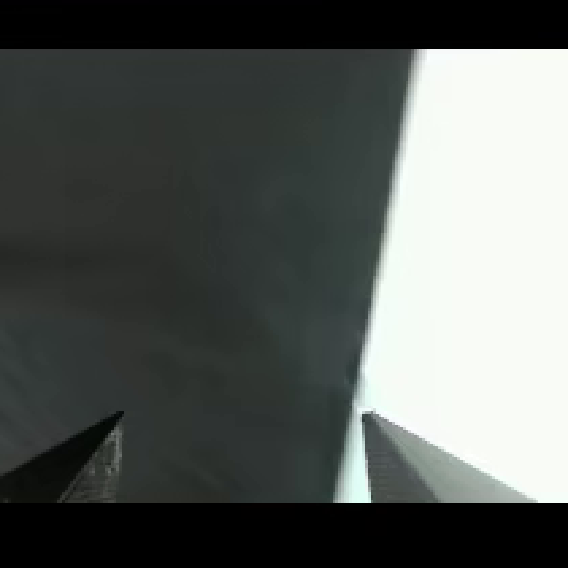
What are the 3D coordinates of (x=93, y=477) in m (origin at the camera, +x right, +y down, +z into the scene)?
(-0.050, 0.051, 0.158)

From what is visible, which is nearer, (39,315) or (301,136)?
(301,136)

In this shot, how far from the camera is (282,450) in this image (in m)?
0.297

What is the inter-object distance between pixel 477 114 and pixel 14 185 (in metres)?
0.193

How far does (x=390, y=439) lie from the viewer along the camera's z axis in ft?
0.563

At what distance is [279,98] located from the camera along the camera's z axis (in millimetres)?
213

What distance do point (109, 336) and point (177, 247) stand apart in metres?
0.071

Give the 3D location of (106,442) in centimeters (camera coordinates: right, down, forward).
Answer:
(-4.9, 4.4, 16.7)

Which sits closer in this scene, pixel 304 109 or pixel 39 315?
pixel 304 109

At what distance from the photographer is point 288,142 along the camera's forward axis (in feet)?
0.719

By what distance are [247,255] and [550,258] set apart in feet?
0.356

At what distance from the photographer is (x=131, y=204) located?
0.255 metres

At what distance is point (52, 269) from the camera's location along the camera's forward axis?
0.945 feet

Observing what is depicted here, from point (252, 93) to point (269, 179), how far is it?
0.031m

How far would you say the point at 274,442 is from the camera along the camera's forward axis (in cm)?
29.6

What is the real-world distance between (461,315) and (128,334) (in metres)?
0.153

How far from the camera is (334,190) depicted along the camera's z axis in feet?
0.732

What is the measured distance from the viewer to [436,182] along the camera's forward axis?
0.688ft

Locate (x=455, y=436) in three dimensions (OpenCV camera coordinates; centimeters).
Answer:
(7.1, 6.4, 26.2)

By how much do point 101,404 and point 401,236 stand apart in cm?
19.2
